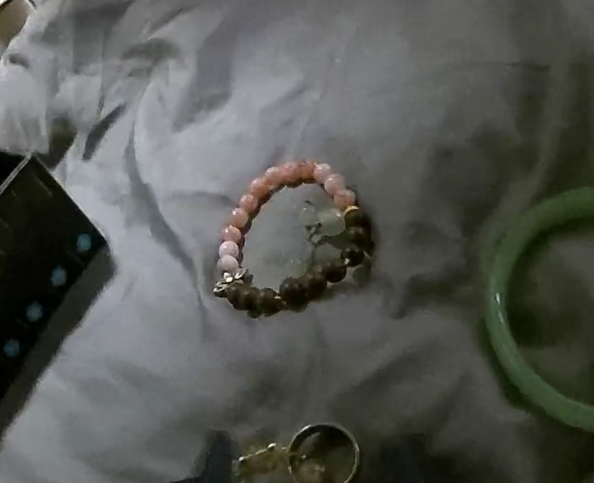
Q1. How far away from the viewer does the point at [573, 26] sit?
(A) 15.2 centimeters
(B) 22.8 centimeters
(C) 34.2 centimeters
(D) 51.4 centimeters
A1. A

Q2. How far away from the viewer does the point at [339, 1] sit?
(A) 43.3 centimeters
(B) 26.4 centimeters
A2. B

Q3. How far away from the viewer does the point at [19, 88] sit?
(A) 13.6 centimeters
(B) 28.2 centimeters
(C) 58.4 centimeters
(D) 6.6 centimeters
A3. B

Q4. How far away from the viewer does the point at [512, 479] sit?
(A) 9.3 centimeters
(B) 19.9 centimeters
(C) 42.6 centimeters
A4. A

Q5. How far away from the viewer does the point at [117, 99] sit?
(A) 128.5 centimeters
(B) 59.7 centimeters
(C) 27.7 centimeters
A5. C

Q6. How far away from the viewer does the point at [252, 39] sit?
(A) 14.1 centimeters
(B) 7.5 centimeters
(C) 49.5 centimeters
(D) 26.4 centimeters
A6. D

